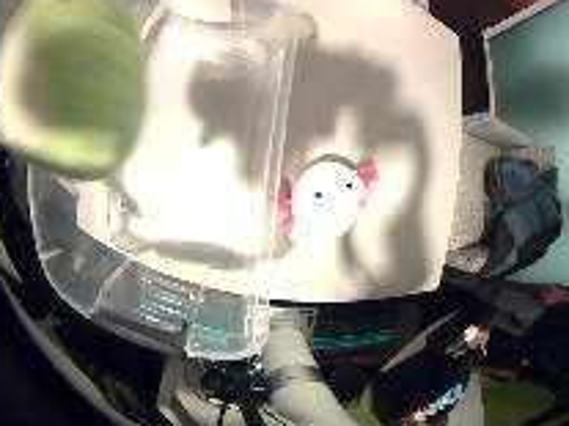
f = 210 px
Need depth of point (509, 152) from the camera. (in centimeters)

82cm.

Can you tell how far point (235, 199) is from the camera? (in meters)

0.34m.

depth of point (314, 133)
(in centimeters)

35cm.

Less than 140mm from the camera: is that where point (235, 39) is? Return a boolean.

False

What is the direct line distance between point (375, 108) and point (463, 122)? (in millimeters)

883mm.

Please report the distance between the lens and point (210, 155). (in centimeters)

32cm.

